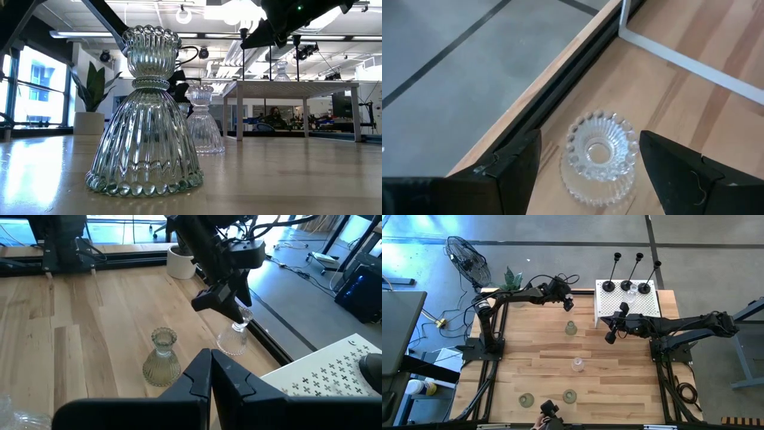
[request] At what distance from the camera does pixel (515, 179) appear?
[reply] 7.1 cm
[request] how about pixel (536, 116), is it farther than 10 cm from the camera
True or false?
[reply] true
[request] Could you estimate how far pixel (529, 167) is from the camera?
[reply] 8.5 cm
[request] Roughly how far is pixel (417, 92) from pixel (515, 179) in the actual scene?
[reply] 160.1 cm
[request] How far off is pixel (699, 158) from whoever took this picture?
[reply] 7.1 cm
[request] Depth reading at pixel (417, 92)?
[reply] 128.6 cm
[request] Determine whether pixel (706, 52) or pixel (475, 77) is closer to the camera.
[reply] pixel (706, 52)
